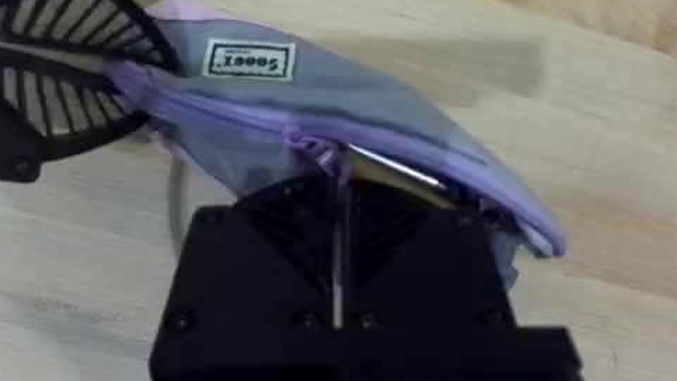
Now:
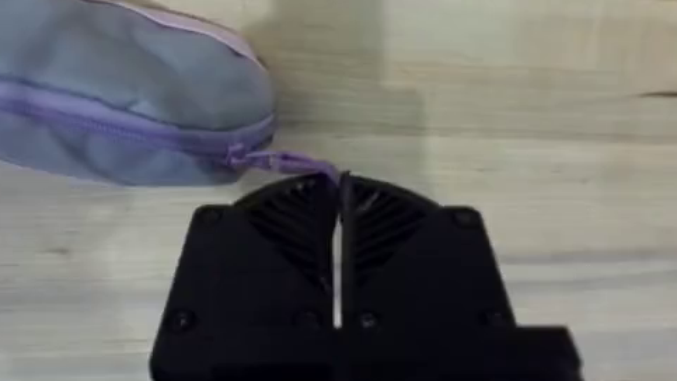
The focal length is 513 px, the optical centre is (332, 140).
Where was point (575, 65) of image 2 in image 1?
out of view
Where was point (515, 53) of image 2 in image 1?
out of view
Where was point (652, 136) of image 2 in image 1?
out of view
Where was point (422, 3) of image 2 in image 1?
out of view
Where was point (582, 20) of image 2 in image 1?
out of view
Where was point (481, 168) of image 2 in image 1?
out of view
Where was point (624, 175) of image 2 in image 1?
out of view
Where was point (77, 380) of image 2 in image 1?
out of view
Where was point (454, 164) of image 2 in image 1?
out of view
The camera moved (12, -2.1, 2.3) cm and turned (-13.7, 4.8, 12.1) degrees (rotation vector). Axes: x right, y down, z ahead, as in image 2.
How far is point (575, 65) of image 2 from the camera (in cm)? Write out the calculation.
In image 1: out of view, so can't triangulate
Depth ~ 31.5 cm
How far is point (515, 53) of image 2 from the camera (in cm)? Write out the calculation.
In image 1: out of view, so can't triangulate
Depth ~ 30.6 cm
